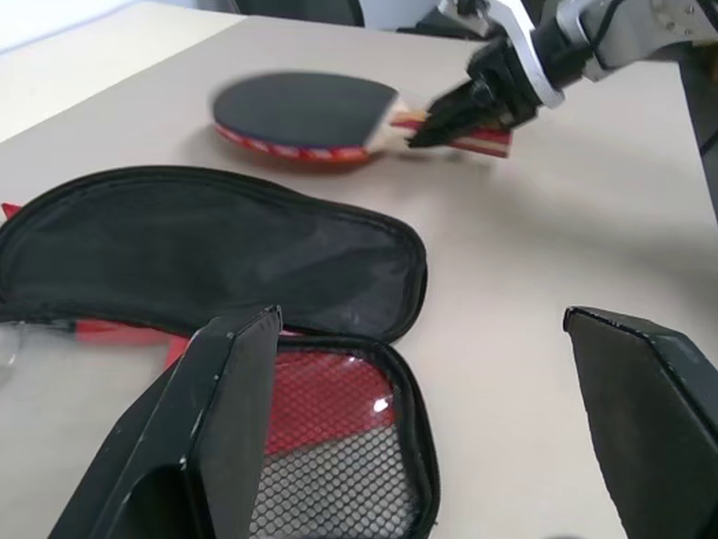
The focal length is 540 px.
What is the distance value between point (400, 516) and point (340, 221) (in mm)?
210

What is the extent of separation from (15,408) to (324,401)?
0.146m

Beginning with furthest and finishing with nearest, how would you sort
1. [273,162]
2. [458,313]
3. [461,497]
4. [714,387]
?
[273,162], [458,313], [461,497], [714,387]

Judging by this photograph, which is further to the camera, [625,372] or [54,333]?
[54,333]

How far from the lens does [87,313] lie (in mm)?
296

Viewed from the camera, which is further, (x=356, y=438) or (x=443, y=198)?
(x=443, y=198)

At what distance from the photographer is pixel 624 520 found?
0.251 feet

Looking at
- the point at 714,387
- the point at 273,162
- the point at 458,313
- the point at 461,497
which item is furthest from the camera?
the point at 273,162

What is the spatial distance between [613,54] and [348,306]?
241 mm

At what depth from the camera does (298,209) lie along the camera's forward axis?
1.252 ft

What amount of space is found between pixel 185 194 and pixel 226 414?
0.350 m

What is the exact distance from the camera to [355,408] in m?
0.250

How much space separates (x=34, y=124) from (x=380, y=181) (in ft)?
1.112

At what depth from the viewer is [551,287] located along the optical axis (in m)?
0.340

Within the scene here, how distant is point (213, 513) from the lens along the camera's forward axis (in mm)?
63

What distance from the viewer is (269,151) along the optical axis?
0.436m

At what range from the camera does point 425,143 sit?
0.445m

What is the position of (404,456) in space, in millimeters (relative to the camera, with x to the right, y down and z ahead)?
(20, 81, 231)

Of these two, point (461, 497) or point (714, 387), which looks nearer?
point (714, 387)

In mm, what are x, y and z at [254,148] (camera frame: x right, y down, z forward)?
(-89, -103, 466)

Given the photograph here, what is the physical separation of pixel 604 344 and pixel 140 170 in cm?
39.4

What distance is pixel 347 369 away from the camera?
26.7 centimetres

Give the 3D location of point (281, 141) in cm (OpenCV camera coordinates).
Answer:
(-6.1, -10.1, 43.3)
